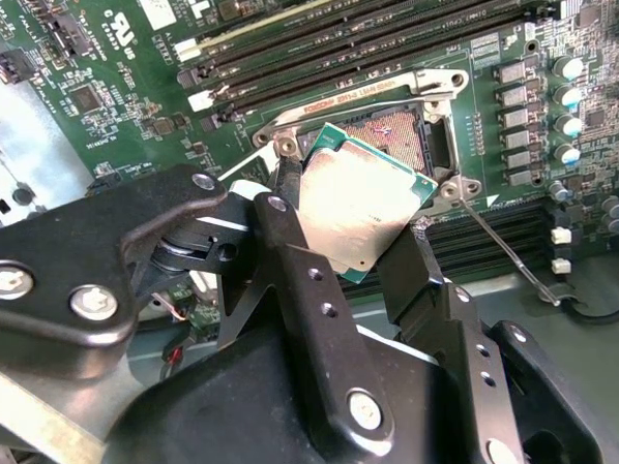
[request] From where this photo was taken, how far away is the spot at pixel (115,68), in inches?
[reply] 7.4 inches
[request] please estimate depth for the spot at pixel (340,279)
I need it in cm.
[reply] 24.3 centimeters
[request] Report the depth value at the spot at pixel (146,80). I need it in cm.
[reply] 19.0 centimeters
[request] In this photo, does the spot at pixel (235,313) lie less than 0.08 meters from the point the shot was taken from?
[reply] no
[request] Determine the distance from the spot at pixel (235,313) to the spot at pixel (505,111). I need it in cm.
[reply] 15.4 centimeters
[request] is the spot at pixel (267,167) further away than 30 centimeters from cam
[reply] no
